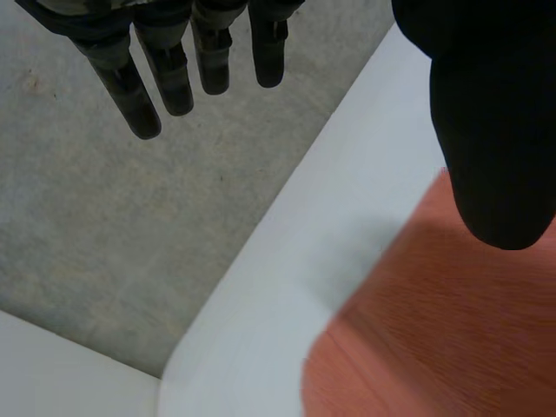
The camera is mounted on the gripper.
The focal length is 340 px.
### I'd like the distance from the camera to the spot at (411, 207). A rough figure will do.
274 mm.

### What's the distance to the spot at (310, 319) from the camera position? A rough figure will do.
302 mm.

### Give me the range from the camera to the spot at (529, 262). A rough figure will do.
171 mm.

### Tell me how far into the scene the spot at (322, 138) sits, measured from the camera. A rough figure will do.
587 mm.

